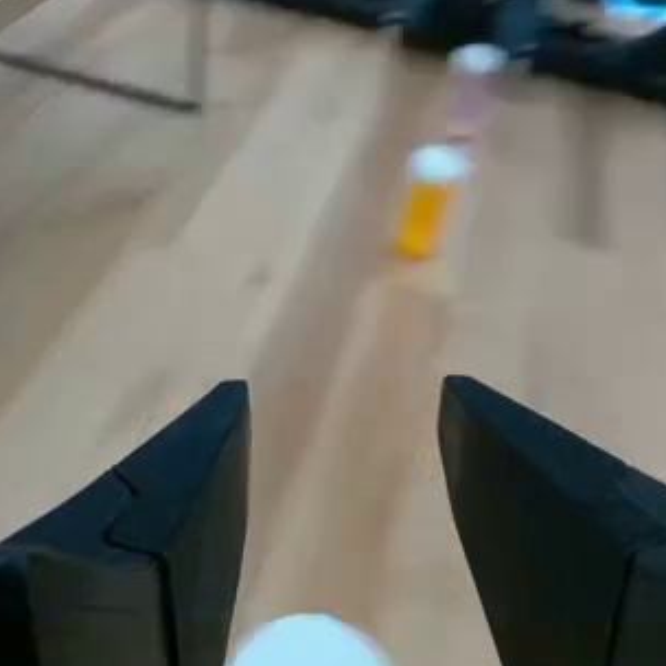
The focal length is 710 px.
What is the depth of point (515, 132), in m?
0.522
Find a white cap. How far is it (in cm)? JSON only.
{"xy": [303, 642], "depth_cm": 19.0}
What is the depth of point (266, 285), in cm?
38.0
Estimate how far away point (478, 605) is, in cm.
27.1
